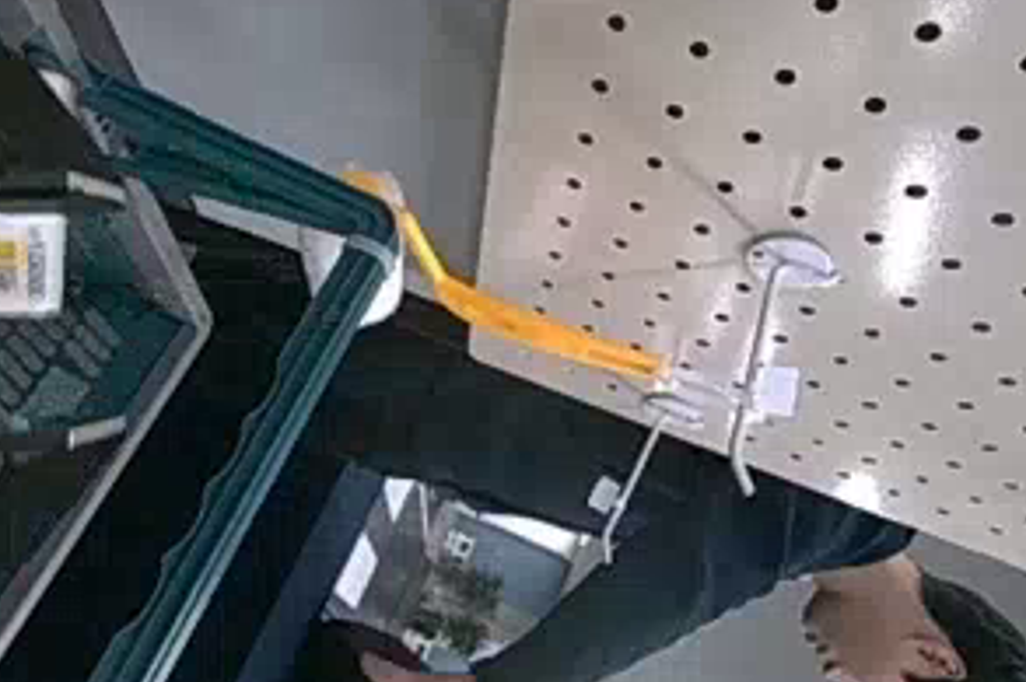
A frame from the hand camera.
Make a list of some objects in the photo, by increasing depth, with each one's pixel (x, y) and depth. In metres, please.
1. yellow plastic strip: [474, 306], 0.301 m
2. white metal hook: [779, 260], 0.315 m

